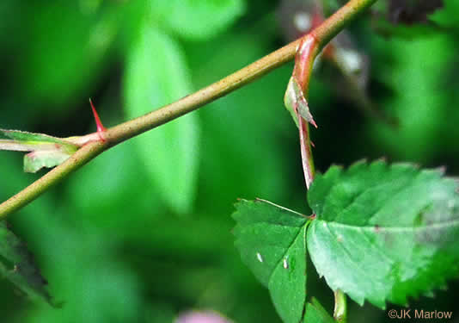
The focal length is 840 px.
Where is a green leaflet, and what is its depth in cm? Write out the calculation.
Location: (170, 138)
Edge pixels: (146, 22), (180, 212)
Size in the image = √((180 − 146)² + (212 − 22)²) = 193 px
True size ≈ 3.9 cm
Distance = focal length × true size ÷ size in the image = 840 × 3.9 ÷ 193 = 17.0 cm
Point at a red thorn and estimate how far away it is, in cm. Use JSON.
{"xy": [97, 121], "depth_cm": 11.0}
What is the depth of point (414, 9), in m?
0.130
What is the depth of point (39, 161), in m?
0.108
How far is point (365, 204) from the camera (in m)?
0.105
